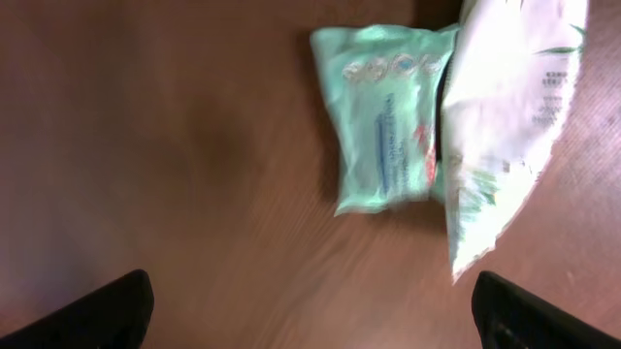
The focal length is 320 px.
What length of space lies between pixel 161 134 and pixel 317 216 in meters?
0.147

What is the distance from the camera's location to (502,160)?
168 mm

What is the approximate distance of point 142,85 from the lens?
0.254 m

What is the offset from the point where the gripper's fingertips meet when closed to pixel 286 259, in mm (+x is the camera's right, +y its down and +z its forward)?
(-18, 39, 176)

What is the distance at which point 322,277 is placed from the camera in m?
0.269

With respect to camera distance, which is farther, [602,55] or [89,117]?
[89,117]

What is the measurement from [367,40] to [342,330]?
0.239m

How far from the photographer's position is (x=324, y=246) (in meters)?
0.260

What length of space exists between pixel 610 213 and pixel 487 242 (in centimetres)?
10.1

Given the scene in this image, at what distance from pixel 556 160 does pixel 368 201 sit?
0.419ft

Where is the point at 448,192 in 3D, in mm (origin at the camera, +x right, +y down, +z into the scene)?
(82, 11, 182)

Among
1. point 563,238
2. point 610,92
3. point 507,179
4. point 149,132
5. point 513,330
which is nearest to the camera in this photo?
point 513,330

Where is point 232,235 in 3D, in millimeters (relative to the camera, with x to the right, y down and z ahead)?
(-66, 54, 275)

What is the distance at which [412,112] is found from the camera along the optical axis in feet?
0.589

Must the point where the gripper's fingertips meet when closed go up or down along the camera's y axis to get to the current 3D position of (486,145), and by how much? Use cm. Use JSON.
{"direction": "up", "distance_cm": 5.0}

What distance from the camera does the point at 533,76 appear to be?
16.0cm

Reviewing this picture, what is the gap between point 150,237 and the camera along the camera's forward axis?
0.296 metres

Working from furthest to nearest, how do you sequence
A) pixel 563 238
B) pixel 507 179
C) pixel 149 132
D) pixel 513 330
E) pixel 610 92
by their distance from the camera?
pixel 149 132
pixel 563 238
pixel 610 92
pixel 507 179
pixel 513 330

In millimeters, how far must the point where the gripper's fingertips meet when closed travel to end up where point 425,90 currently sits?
132

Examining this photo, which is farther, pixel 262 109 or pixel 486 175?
pixel 262 109

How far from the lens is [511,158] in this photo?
0.549ft

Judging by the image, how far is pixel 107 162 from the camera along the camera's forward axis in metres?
0.283

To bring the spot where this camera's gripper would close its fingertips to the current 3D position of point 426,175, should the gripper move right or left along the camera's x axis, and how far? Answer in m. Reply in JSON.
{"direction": "right", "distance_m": 0.072}

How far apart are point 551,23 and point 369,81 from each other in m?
0.092

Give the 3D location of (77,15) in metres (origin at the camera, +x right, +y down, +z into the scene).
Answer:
(-0.185, -0.126, 0.250)

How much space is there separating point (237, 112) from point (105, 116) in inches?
4.86
